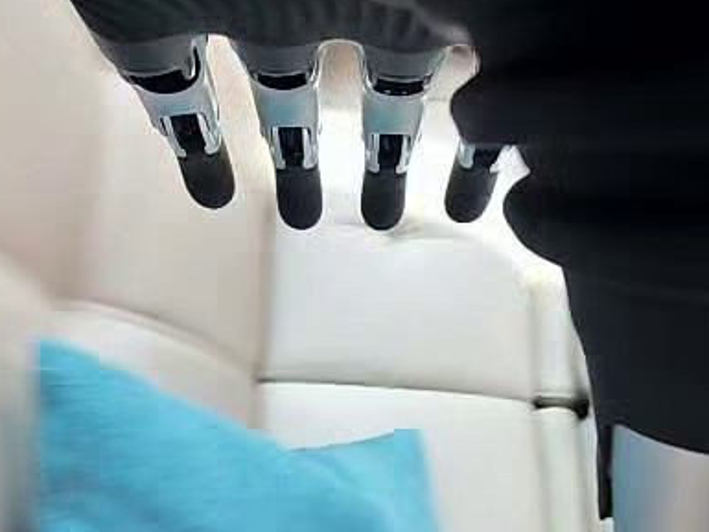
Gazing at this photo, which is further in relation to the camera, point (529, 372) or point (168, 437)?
point (529, 372)

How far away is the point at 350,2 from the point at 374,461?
1.577ft

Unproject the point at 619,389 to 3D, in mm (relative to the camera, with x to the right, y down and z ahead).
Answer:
(41, 19, 81)

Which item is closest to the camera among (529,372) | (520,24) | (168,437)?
(520,24)

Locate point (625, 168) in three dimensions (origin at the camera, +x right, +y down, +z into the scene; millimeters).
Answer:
(30, -11, 60)

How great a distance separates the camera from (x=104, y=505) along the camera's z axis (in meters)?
0.290

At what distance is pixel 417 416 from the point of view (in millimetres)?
587

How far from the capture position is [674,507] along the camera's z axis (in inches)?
3.34

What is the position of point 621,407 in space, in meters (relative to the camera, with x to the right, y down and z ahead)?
(0.042, 0.022, 0.083)

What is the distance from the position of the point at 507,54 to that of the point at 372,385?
0.541 m

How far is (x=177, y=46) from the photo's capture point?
0.341 feet

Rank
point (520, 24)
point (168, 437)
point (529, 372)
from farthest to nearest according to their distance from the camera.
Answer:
point (529, 372)
point (168, 437)
point (520, 24)

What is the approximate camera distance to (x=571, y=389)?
2.043ft

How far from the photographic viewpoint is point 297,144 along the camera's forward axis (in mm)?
165

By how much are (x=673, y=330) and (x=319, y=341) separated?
0.528 m

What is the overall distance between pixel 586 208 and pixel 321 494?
1.294 feet

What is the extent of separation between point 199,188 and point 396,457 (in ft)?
1.380

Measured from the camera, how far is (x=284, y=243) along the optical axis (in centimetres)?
56.6

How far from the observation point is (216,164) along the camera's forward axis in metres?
0.167

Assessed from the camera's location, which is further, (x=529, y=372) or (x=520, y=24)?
(x=529, y=372)

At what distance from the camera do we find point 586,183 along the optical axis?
6.5cm

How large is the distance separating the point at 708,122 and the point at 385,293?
567 millimetres
